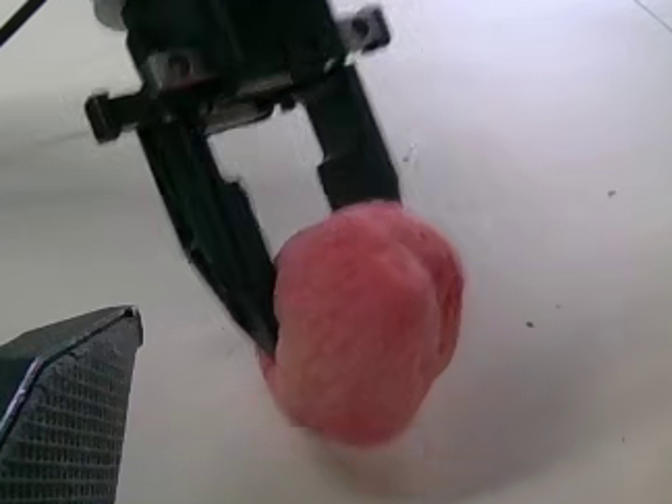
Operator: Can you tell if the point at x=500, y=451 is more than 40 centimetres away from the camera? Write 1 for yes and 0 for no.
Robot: 0
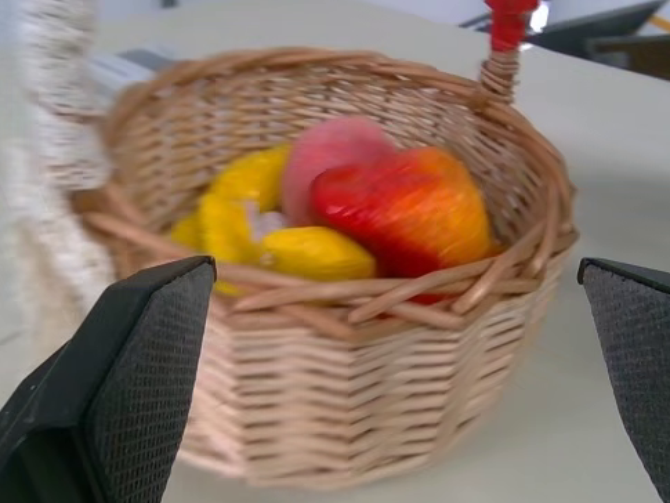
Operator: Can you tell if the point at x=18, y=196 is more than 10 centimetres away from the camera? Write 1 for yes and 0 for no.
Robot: 1
